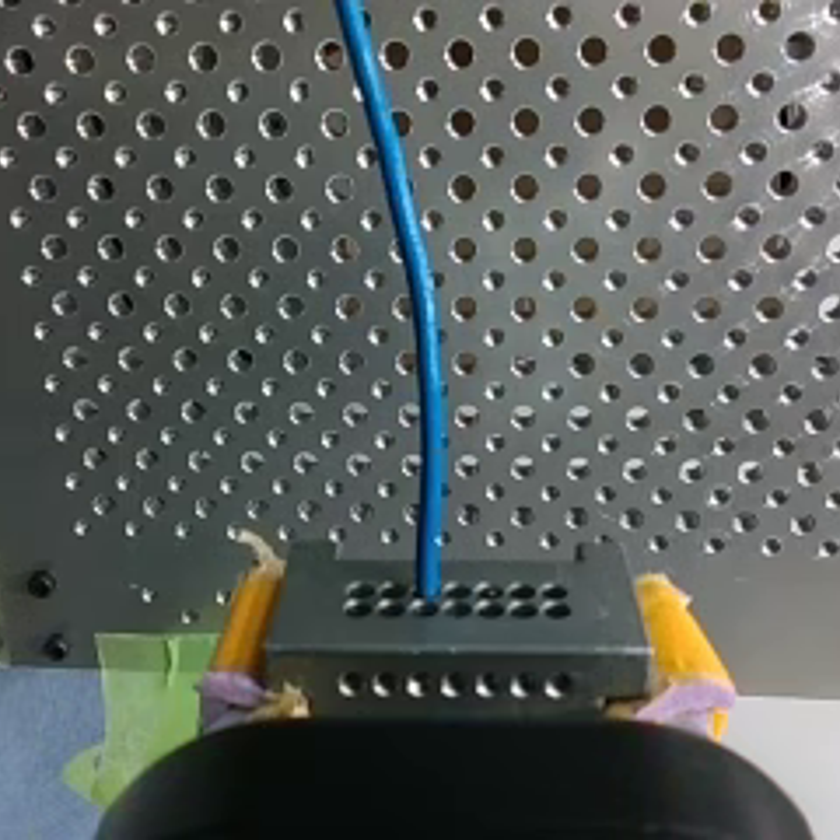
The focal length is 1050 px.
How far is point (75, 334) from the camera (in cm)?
37.5
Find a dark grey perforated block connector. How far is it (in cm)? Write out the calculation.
Position in the image: (453, 649)
Endpoints: (272, 627), (643, 636)
Size in pixels = √((643 - 272)² + (636 - 627)²) = 371 px
Real size ≈ 4.0 cm
Distance from the camera = focal length × real size / size in pixels = 1050 × 4.0 / 371 = 11.3 cm
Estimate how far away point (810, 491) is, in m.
0.37
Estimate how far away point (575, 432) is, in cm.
37.2
